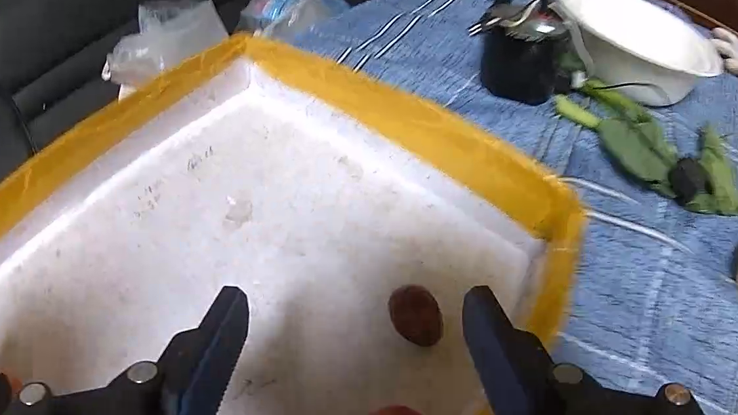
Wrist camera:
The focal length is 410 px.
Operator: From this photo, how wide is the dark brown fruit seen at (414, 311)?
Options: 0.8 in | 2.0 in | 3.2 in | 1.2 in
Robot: 0.8 in
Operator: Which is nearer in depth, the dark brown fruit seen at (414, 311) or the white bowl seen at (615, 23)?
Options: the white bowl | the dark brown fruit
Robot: the dark brown fruit
